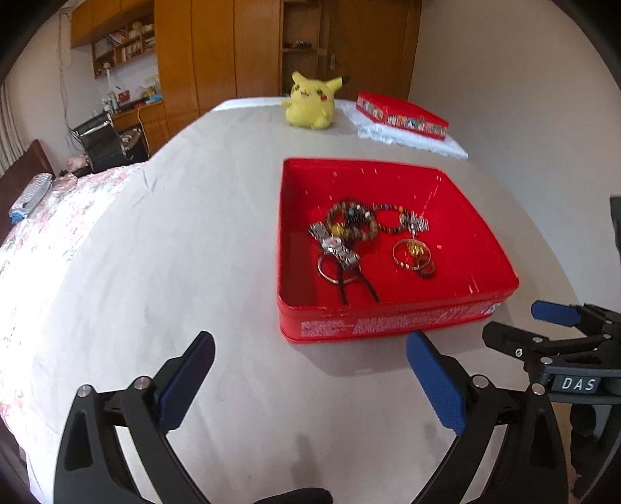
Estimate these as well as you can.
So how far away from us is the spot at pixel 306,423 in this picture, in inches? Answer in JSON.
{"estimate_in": 6.4}

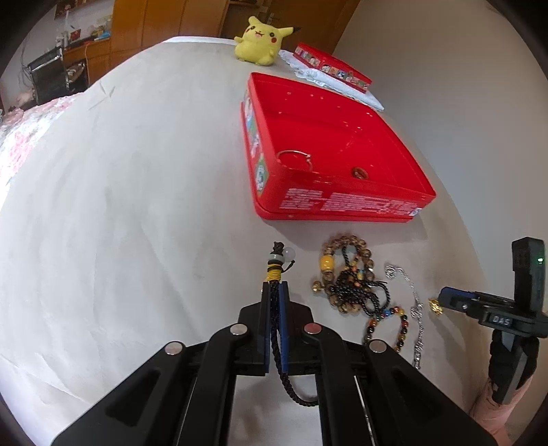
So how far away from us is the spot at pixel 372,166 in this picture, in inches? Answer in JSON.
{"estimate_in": 13.0}

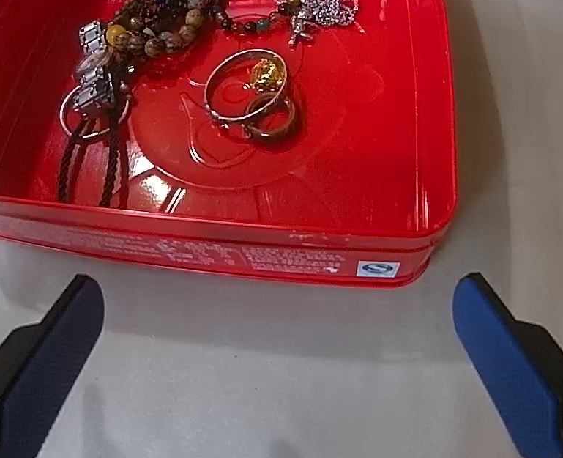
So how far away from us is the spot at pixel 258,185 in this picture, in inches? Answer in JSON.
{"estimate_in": 8.5}

